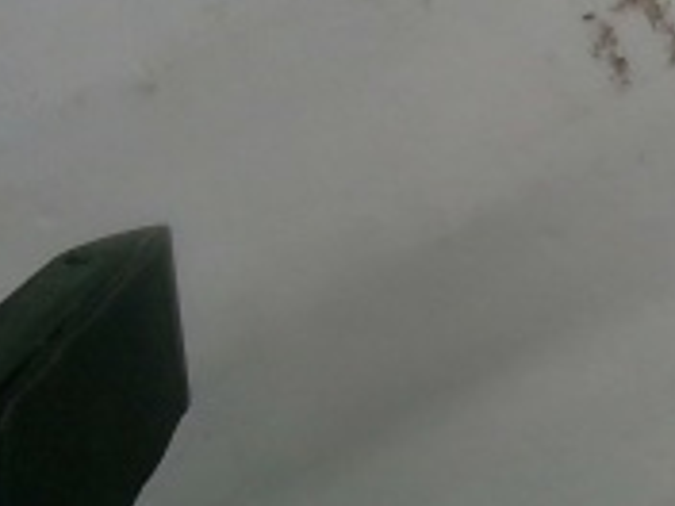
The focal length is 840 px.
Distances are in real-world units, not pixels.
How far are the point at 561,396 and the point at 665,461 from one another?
0.023m

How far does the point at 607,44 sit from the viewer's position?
142 mm

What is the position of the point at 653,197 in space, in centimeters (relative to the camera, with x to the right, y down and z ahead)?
(5.7, -1.0, 14.3)

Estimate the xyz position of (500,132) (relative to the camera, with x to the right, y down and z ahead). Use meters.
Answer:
(0.029, -0.021, 0.142)

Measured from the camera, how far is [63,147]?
14.2cm

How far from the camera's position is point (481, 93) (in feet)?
0.467

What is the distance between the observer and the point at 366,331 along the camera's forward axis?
14.4 centimetres

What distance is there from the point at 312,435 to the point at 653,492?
0.203ft

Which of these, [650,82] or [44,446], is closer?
[44,446]

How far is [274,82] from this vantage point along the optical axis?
142mm

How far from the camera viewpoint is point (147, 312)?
9.3 centimetres

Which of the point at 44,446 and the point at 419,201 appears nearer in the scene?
the point at 44,446

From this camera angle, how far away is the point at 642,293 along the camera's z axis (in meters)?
0.144

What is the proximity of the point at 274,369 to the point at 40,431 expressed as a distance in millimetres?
74

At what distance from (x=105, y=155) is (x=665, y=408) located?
10.6 centimetres

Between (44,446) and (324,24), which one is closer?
(44,446)

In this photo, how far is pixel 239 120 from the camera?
142 millimetres

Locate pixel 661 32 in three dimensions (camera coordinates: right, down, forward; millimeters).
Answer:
(58, -40, 142)

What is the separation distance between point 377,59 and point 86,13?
48 mm

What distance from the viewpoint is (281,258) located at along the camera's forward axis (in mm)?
143

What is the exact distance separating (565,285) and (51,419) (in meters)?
0.095
